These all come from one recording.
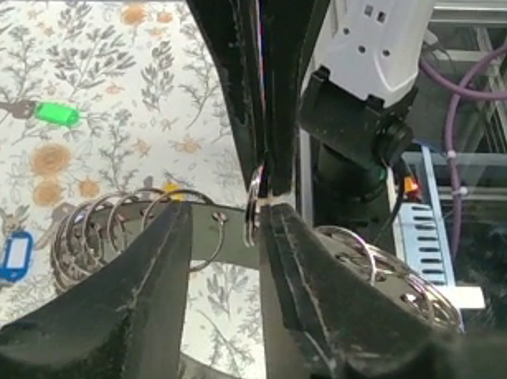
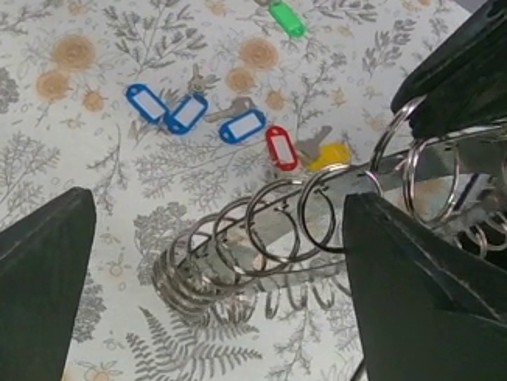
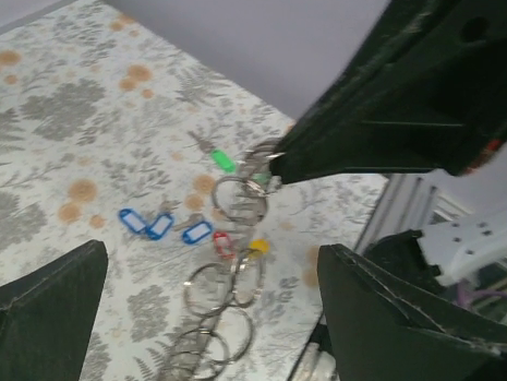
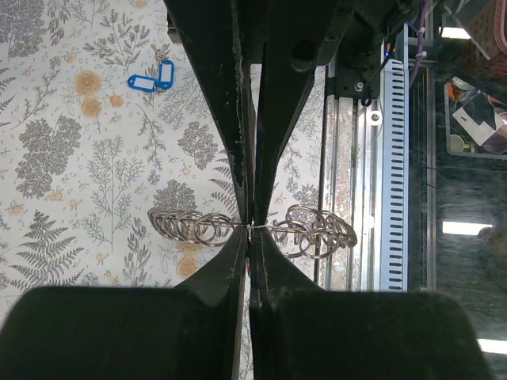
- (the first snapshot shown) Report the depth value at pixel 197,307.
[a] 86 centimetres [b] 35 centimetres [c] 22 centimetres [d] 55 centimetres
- d
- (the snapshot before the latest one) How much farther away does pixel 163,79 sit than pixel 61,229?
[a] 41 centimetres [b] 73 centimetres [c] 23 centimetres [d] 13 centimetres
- c
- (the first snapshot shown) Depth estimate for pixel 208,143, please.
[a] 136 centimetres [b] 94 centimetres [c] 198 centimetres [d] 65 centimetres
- d
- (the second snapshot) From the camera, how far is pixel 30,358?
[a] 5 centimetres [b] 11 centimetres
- b
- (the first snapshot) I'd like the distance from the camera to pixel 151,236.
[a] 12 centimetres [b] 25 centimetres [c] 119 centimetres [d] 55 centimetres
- a
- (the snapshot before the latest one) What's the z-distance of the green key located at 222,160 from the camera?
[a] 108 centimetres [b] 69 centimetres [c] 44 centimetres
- b
